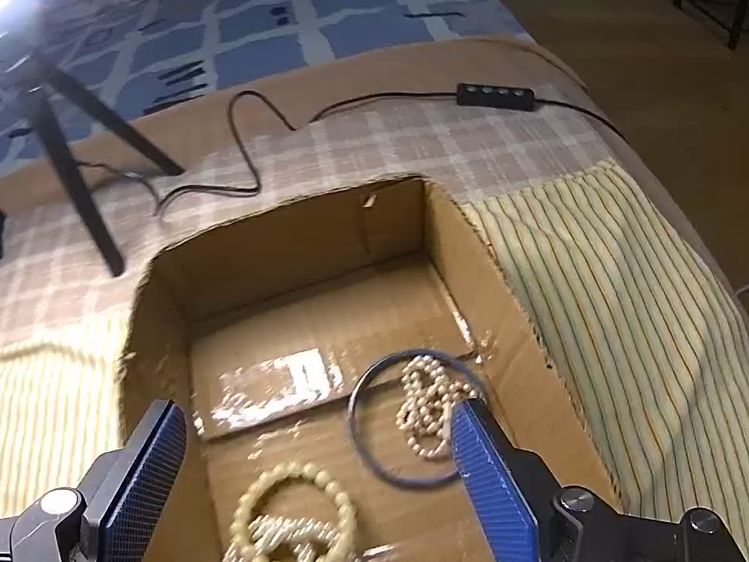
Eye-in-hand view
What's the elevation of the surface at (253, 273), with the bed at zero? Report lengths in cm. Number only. 2.6
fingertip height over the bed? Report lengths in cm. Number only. 10.3
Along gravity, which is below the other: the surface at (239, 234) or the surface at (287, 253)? surface at (287, 253)
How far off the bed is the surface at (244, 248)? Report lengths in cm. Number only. 4.5
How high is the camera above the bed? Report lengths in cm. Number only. 22.5
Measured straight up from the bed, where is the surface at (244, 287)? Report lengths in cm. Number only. 1.9
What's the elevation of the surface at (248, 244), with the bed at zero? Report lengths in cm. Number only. 4.7
